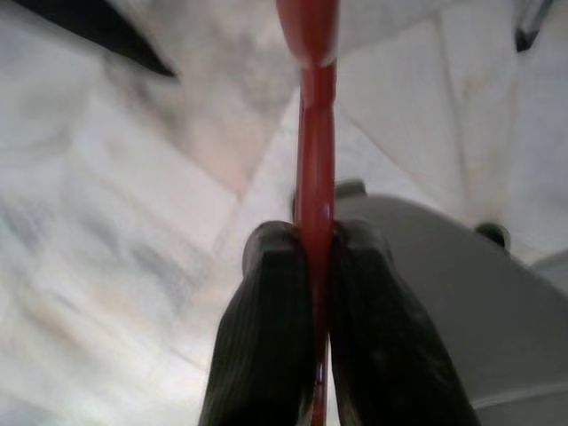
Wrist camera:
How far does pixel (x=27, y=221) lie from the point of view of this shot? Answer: 0.641 meters
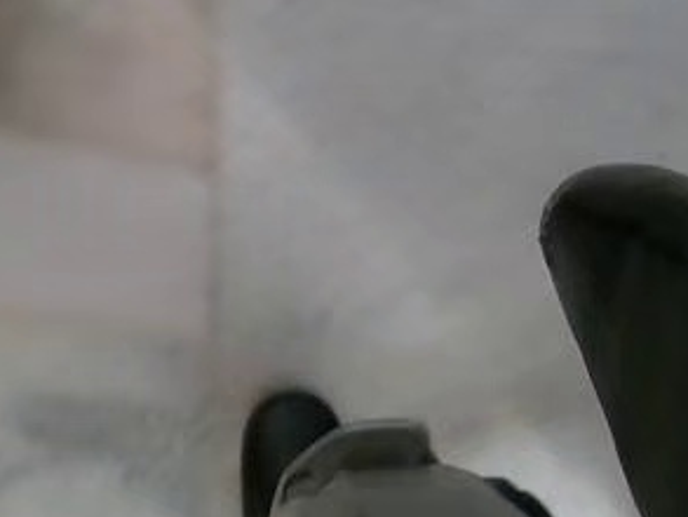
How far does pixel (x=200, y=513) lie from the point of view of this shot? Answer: 0.629 meters
